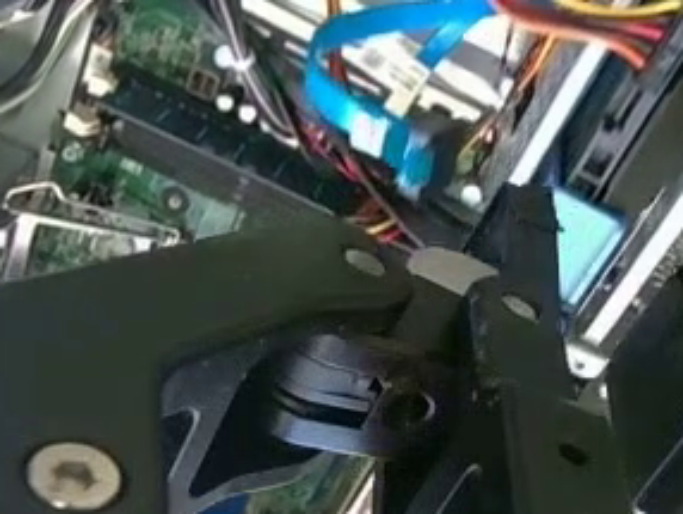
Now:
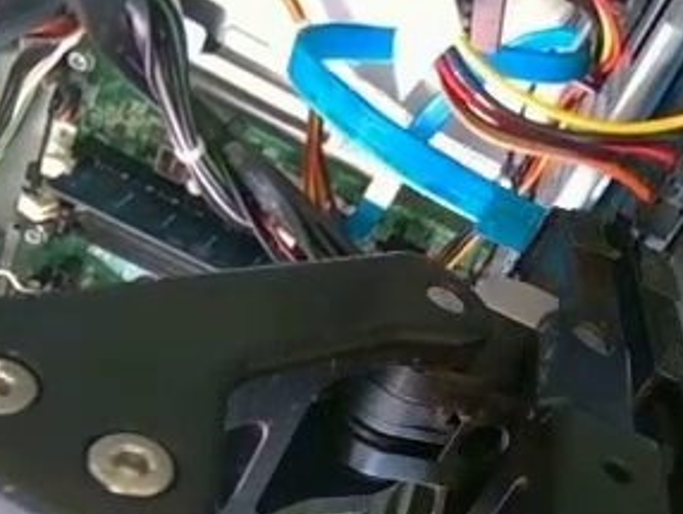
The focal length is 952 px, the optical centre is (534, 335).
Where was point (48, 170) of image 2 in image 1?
[95, 89]
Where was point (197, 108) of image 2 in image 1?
[245, 25]
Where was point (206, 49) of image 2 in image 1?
out of view
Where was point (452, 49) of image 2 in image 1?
out of view
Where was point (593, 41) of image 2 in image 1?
out of view
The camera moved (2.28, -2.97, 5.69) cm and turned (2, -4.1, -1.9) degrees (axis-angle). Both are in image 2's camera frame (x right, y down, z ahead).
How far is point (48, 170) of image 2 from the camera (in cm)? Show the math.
Same point in image 1: (95, 89)
Lens distortion: small
With the camera's turn undone = (95, 89) rotated by (-2, 4.1, 1.9) degrees = (186, 118)
Shift in x = 186 - 48 = 138 px
Pixels from centre = 186 - 534 = -348 px
Depth = (focal length * move right - pixels from centre * move ahead) / shift = (952 * 2.28 - (-348) * 5.69) / 138 = (2170.56 - (-1980.12)) / 138 = 4150.68 / 138 = 30.1 cm
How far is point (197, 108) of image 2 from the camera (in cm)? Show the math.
Same point in image 1: (245, 25)
Lens distortion: small
With the camera's turn undone = (245, 25) rotated by (-2, 4.1, 1.9) degrees = (330, 59)
Shift in x = 330 - 197 = 133 px
Pixels from centre = 330 - 534 = -204 px
Depth = (focal length * move right - pixels from centre * move ahead) / shift = (952 * 2.28 - (-204) * 5.69) / 133 = (2170.56 - (-1160.76)) / 133 = 3331.32 / 133 = 25.0 cm
